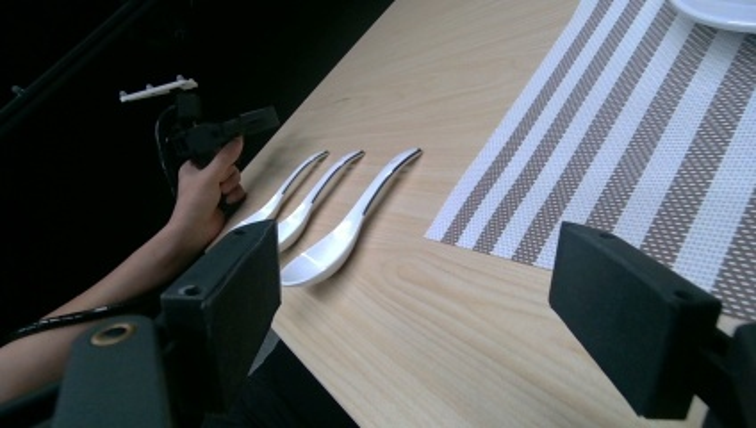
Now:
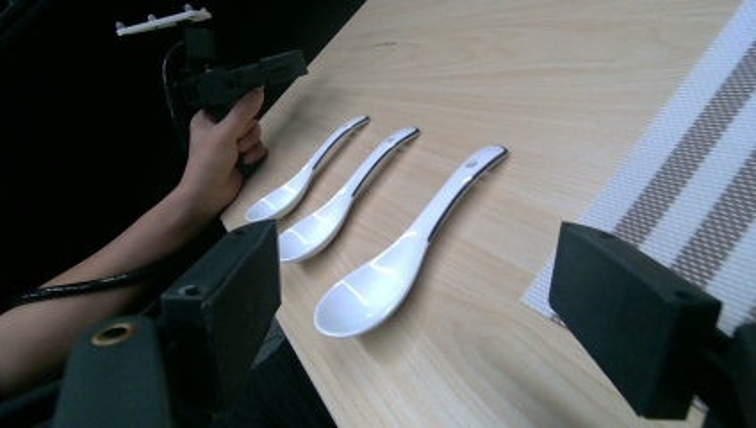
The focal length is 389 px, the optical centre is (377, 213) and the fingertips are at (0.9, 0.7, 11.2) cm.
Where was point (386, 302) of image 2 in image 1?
[332, 259]
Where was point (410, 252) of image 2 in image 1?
[351, 225]
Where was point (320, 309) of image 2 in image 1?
[284, 271]
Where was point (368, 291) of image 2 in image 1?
[320, 256]
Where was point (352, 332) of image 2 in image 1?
[305, 279]
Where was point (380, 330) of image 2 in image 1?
[329, 283]
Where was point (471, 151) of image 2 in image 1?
[395, 154]
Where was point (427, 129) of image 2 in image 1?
[369, 150]
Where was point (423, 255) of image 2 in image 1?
[360, 226]
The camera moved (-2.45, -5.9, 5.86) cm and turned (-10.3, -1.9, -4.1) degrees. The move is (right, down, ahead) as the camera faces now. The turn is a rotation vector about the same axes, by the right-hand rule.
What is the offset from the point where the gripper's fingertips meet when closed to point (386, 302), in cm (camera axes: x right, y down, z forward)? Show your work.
Match in image 1: (332, 259)
Lens distortion: small
Without the rotation = (332, 259) rotated by (10.3, 1.9, 4.1) degrees = (345, 186)
Disparity in y = 186 - 302 = -116 px
Pixels from centre = 186 - 213 = -27 px
Depth = (focal length * move down - pixels from centre * move ahead) / disparity = (389 * (-5.9) - (-27) * 5.86) / (-116) = (-2295.1 - (-158.22)) / (-116) = -2136.88 / (-116) = 18.4 cm
Right of the camera = (x - centre x) * depth / focal length = (386 - 377) * 18.4 / 389 = 0.4 cm
Down from the camera = (y - centre y) * depth / focal length = (302 - 213) * 18.4 / 389 = 4.2 cm
Offset = (right, down, depth) - fingertips = (0.4, 4.2, 18.4) - (0.9, 0.7, 11.2) = (-0.5, 3.5, 7.2) cm
Between the fingers? no
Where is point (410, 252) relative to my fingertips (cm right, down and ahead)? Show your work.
Match in image 1: (351, 225)
Lens distortion: small
Without the rotation = (351, 225) rotated by (10.3, 1.9, 4.1) degrees = (365, 153)
Disparity in y = 153 - 252 = -99 px
Pixels from centre = 153 - 213 = -60 px
Depth = (focal length * move down - pixels from centre * move ahead) / disparity = (389 * (-5.9) - (-60) * 5.86) / (-99) = (-2295.1 - (-351.6)) / (-99) = -1943.5 / (-99) = 19.6 cm
Right of the camera = (x - centre x) * depth / focal length = (410 - 377) * 19.6 / 389 = 1.7 cm
Down from the camera = (y - centre y) * depth / focal length = (252 - 213) * 19.6 / 389 = 2.0 cm
Offset = (right, down, depth) - fingertips = (1.7, 2.0, 19.6) - (0.9, 0.7, 11.2) = (0.8, 1.3, 8.4) cm
Between the fingers? no
